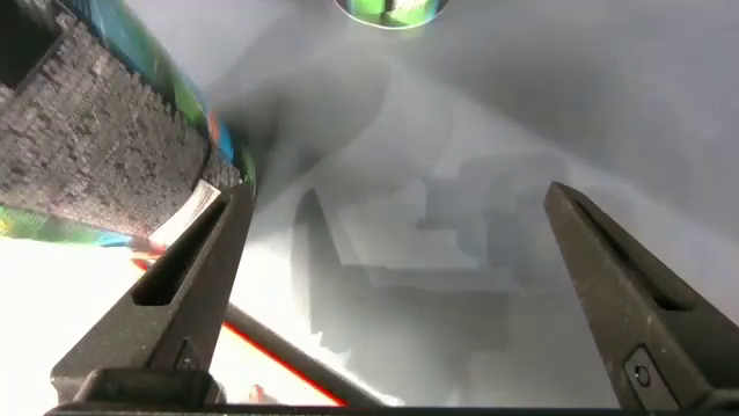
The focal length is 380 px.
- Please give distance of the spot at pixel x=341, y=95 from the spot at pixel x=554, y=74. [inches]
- About 4.2 inches
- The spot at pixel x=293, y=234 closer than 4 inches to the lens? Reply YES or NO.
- NO
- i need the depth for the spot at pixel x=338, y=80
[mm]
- About 186 millimetres
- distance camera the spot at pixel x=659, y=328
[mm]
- About 72 millimetres
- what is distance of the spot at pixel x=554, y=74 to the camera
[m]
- About 0.190 metres
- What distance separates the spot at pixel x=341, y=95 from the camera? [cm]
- About 18.4 centimetres
